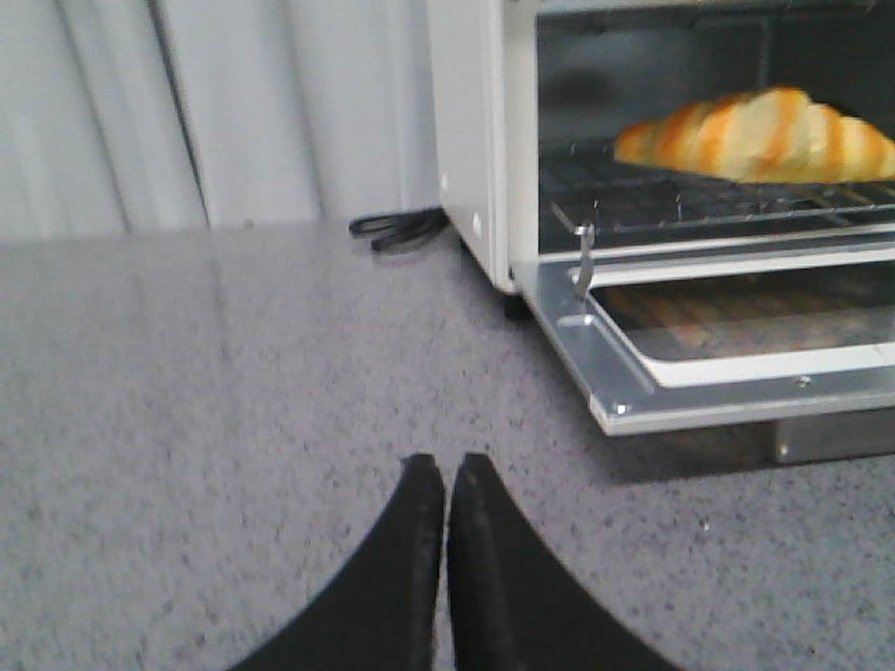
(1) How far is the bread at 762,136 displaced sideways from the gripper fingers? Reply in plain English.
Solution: The lateral shift required before the jaws line up with the bread at 762,136 is 17.2 centimetres to the right.
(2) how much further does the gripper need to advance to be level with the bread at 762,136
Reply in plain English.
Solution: The forward distance from the fingertips along the tool axis to the bread at 762,136 is 27.9 centimetres.
